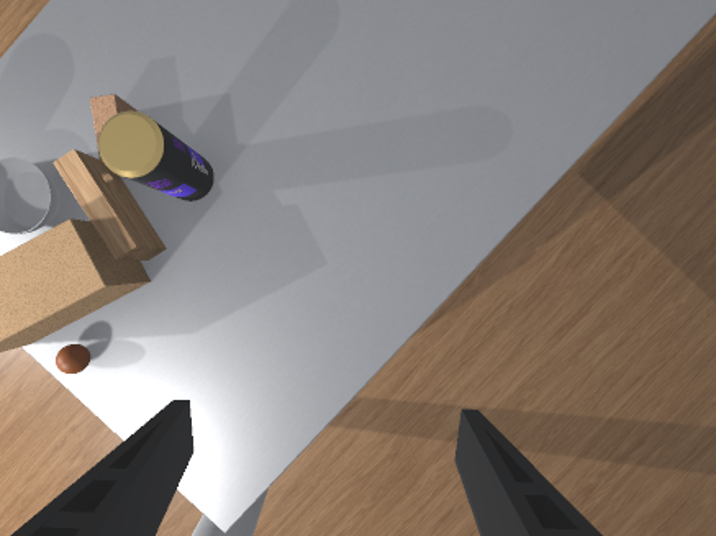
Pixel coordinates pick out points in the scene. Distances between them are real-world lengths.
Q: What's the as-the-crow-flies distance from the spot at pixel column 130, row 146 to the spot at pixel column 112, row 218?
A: 10.0 cm
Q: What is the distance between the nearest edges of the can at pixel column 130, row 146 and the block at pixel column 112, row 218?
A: 4.1 cm
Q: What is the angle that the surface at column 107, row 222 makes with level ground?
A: 1°
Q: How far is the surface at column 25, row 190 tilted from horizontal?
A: 0°
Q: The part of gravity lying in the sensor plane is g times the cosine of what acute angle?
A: 88°
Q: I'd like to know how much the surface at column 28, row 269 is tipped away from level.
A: 0°
